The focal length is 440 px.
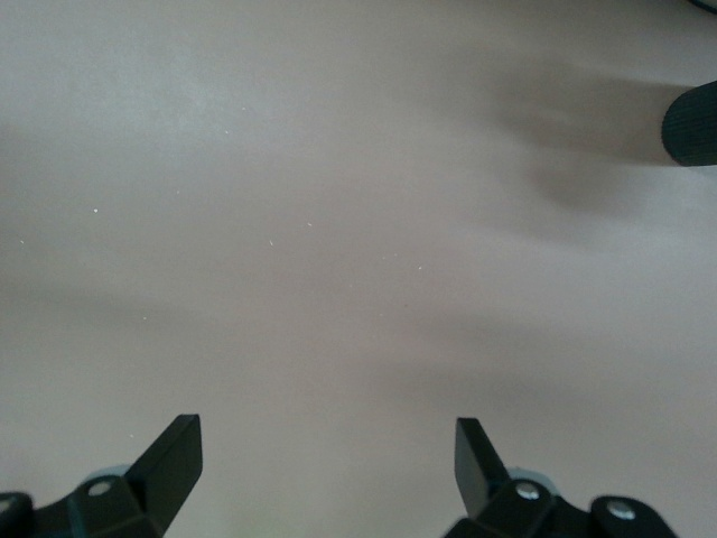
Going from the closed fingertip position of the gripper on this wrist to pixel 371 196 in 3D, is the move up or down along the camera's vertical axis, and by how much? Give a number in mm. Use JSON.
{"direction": "up", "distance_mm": 152}

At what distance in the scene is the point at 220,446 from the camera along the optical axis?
59.7 centimetres

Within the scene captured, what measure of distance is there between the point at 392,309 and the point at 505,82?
313 millimetres

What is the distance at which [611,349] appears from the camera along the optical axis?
0.586 m

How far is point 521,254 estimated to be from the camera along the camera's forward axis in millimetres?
560

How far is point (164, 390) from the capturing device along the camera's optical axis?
580 millimetres

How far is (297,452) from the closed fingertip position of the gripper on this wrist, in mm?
484

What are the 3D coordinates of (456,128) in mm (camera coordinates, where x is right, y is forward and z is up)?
(117, 531, 175)

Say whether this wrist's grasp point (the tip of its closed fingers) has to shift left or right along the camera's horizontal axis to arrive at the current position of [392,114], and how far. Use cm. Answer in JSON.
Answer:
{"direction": "right", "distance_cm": 4.9}

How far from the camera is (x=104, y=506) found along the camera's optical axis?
3.98 inches

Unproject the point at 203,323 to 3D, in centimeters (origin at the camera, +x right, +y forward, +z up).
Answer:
(-20.6, 56.5, -6.9)

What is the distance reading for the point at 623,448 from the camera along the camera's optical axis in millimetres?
613

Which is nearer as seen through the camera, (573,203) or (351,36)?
(351,36)

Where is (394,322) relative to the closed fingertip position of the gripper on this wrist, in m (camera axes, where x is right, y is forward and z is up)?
(0.055, 0.408, -0.008)

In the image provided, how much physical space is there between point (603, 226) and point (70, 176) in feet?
2.213

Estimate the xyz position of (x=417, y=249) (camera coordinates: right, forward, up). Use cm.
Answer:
(7.1, 55.5, 2.7)

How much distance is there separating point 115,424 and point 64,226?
272 millimetres

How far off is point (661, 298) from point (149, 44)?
2.370 ft

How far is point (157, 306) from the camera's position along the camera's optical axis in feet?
1.837

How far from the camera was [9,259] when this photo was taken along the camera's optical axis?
54.5cm

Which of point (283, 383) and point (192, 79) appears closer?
point (192, 79)

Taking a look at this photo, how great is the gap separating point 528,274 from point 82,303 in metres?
0.580

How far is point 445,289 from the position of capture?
1.855 ft

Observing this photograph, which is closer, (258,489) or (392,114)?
(392,114)

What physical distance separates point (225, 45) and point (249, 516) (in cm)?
62.8
